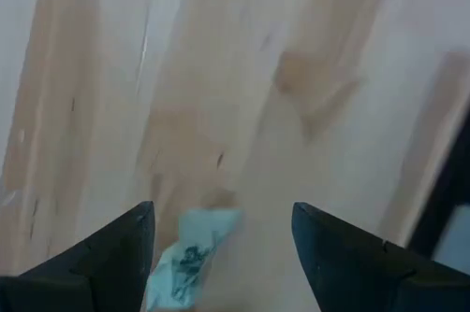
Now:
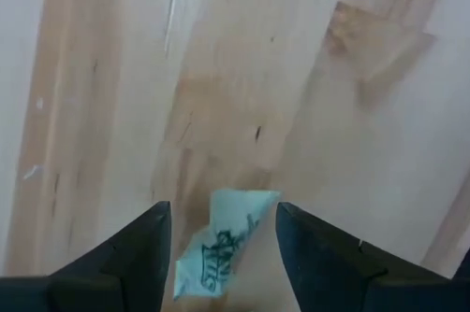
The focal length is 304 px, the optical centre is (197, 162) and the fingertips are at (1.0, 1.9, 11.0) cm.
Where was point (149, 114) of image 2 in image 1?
[123, 143]
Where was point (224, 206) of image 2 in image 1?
[191, 224]
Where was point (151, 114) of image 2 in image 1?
[124, 143]
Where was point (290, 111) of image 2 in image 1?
[247, 140]
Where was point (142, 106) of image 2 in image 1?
[117, 136]
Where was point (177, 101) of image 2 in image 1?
[148, 132]
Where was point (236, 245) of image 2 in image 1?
[202, 259]
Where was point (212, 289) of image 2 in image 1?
[181, 300]
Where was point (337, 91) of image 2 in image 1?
[285, 122]
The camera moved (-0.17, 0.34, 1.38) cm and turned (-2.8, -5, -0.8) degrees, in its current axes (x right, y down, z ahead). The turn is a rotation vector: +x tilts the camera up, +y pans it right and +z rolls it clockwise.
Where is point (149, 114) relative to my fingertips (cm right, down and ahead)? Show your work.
Same point in image 1: (123, 143)
Lens distortion: small
Corrected for the turn = (123, 143) rotated by (2.8, 5, 0.8) degrees = (151, 128)
Disparity in y = 128 − 114 = 14 px
Pixels from centre = 128 − 162 = -34 px
Depth = (focal length × move down − pixels from centre × move ahead) ÷ disparity = (304 × 0.34 − (-34) × 1.38) ÷ 14 = (103.36 − (-46.92)) ÷ 14 = 150.28 ÷ 14 = 10.7 cm
Right of the camera = (x − centre x) × depth ÷ focal length = (149 − 197) × 10.7 ÷ 304 = -1.7 cm
Down from the camera = (y − centre y) × depth ÷ focal length = (114 − 162) × 10.7 ÷ 304 = -1.7 cm
From the fingertips = (right, down, depth) − fingertips = (-1.7, -1.7, 10.7) − (1.0, 1.9, 11.0) = (-2.7, -3.6, -0.3) cm
Would closing now pinch that exact spot? no
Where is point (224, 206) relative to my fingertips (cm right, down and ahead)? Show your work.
Same point in image 1: (191, 224)
Lens distortion: small
Corrected for the turn = (191, 224) rotated by (2.8, 5, 0.8) degrees = (217, 209)
Disparity in x = 217 − 224 = -7 px, too small to triangulate
Estimated depth ≈ 11.3 cm
Right of the camera = (x − centre x) × depth ÷ focal length = (224 − 197) × 11.3 ÷ 304 = 1.0 cm
Down from the camera = (y − centre y) × depth ÷ focal length = (206 − 162) × 11.3 ÷ 304 = 1.6 cm
From the fingertips = (right, down, depth) − fingertips = (1.0, 1.6, 11.3) − (1.0, 1.9, 11.0) = (0.0, -0.3, 0.3) cm
Would closing now pinch that exact spot? yes
